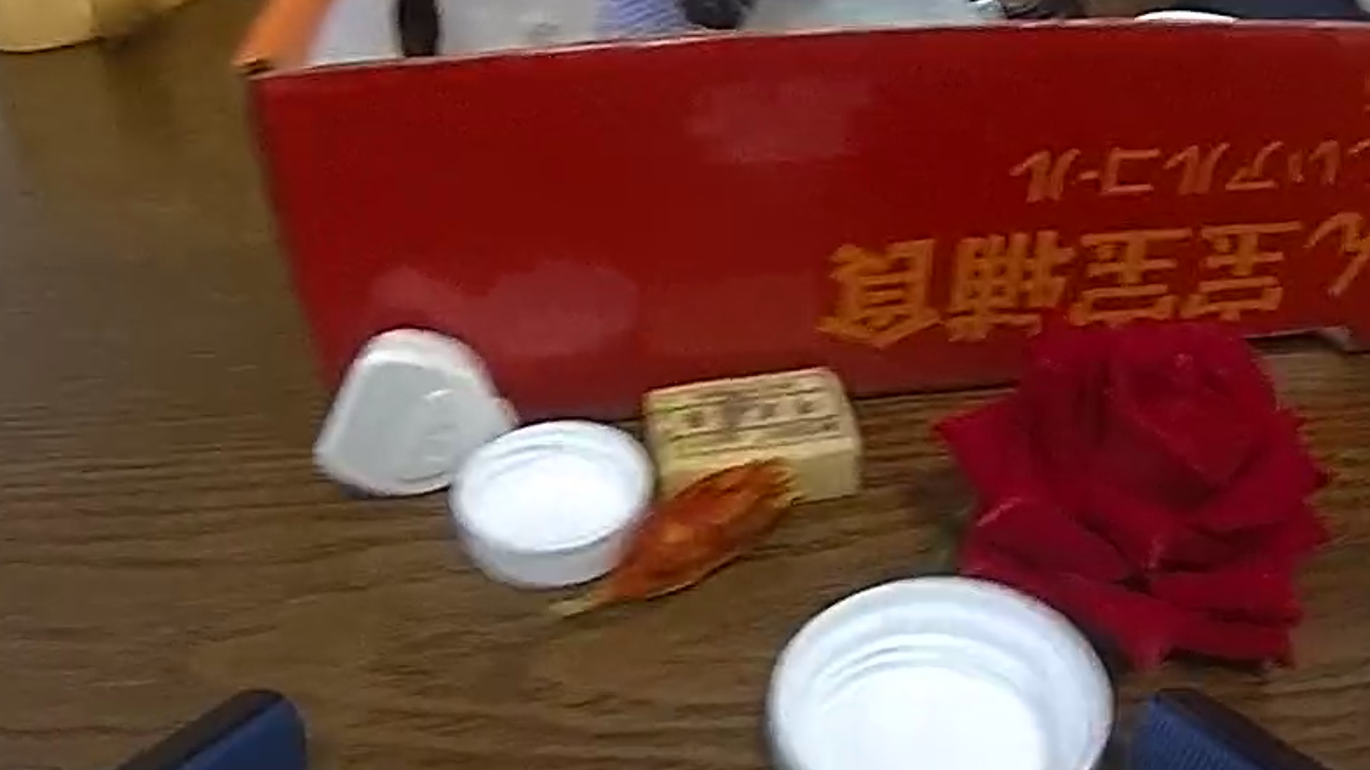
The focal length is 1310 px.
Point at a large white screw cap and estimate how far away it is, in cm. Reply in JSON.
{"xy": [936, 760], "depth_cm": 15.1}
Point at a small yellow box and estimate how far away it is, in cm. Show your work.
Pixel: (753, 429)
Endpoints: (651, 453), (859, 430)
Size in the image = sqrt((859 - 651)^2 + (453 - 430)^2) = 209 px
Real size: about 3.3 cm
Depth = focal length * real size / size in the image = 1310 * 3.3 / 209 = 20.7 cm
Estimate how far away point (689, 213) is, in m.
0.199
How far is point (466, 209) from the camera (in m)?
0.195
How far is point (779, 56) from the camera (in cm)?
18.3
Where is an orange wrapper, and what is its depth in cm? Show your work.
Pixel: (706, 542)
Endpoints: (573, 608), (791, 472)
Size in the image = sqrt((791 - 573)^2 + (608 - 472)^2) = 257 px
Real size: about 3.8 cm
Depth = focal length * real size / size in the image = 1310 * 3.8 / 257 = 19.4 cm
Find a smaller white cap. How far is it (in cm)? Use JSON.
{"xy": [549, 499], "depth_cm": 19.6}
